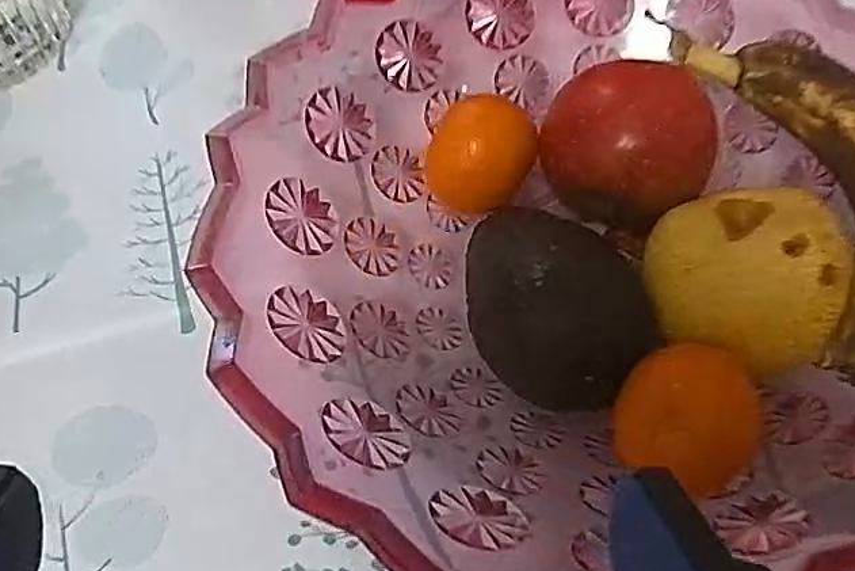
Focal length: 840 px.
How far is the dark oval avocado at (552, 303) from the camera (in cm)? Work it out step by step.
True size ≈ 5.5 cm
Edge pixels: (494, 375), (605, 239)
Size in the image = √((605 - 494)² + (375 - 239)²) = 176 px
Depth = focal length × true size / size in the image = 840 × 5.5 / 176 = 26.2 cm
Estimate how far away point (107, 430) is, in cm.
31.4
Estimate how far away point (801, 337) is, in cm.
21.9
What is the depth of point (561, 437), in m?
0.264
